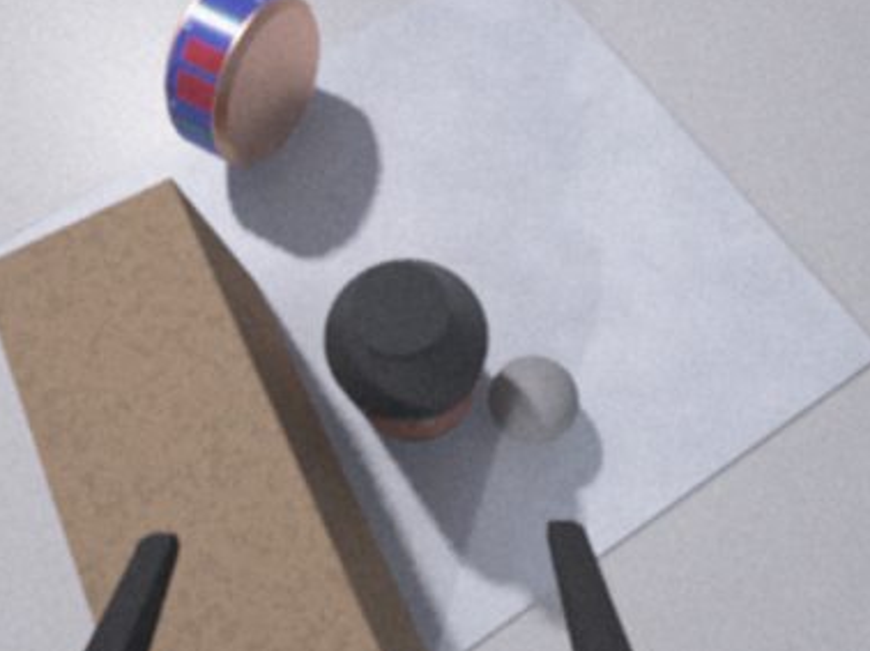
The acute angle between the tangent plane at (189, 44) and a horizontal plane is 24 degrees.
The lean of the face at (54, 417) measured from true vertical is 90 degrees.
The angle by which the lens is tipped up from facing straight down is 15 degrees.
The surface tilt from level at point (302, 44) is 90 degrees.
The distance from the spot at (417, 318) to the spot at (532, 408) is 0.097 metres.
